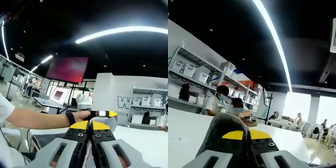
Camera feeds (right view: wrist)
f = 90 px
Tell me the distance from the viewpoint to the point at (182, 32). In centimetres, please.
171.2 cm
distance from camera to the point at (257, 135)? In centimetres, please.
8.4 cm
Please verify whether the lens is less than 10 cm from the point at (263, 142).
Yep
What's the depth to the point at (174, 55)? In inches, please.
50.2 in
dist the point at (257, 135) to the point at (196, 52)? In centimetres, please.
298.5 cm
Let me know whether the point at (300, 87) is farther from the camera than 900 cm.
Nope
